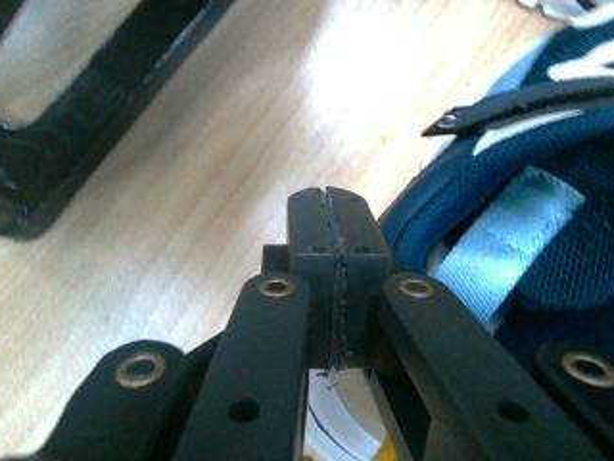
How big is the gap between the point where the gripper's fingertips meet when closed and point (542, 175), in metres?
0.06

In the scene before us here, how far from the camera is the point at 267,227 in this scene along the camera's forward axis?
18.0cm

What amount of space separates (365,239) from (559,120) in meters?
0.05

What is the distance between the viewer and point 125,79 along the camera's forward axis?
17.9cm

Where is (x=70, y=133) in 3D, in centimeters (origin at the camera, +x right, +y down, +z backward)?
(-10.0, -4.1, -17.3)

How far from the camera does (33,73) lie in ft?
0.62

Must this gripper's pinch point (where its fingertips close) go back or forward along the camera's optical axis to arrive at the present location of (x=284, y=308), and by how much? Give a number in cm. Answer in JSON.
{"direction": "back", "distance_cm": 3.5}

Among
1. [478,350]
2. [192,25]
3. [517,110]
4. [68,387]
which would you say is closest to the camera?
[478,350]

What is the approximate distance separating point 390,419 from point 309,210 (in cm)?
5.4

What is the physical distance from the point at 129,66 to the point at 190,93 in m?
0.03

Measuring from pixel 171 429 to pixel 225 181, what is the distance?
13.8 cm

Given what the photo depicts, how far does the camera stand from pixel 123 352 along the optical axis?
0.06 meters

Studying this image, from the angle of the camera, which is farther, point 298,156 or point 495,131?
point 298,156

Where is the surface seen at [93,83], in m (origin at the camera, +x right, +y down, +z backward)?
(-0.093, -0.064, -0.178)

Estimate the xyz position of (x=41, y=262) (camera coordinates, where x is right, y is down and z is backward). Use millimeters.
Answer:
(-113, 13, -173)

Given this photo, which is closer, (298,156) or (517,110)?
(517,110)

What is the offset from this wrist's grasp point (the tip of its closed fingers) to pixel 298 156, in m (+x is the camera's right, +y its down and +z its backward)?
(-0.006, -0.029, -0.079)

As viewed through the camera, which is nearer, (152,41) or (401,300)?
(401,300)

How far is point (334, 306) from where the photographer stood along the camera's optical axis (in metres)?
0.09

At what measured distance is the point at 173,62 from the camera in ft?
0.62

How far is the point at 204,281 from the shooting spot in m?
0.17

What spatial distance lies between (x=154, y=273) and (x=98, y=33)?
11.9cm

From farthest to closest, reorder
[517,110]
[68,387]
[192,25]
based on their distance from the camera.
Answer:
1. [192,25]
2. [68,387]
3. [517,110]

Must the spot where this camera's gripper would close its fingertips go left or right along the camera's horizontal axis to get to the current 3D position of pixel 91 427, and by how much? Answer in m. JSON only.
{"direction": "left", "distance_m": 0.029}

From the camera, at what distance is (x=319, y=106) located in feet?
0.63

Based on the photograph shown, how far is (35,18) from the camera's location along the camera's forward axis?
195 millimetres

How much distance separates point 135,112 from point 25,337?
105 millimetres
